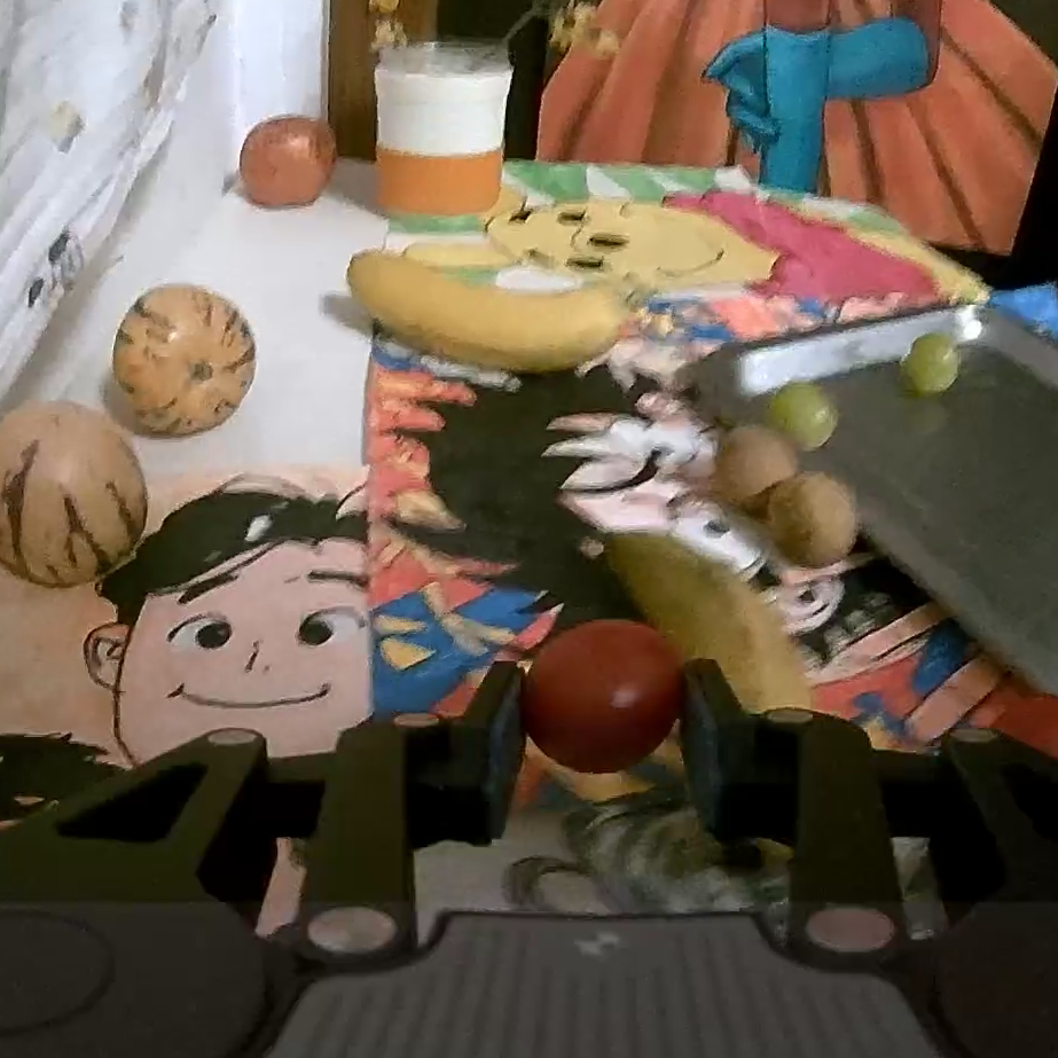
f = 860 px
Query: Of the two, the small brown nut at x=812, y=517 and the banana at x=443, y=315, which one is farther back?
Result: the banana
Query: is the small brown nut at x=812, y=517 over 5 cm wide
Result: no
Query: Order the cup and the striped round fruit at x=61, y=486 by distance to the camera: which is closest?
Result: the striped round fruit
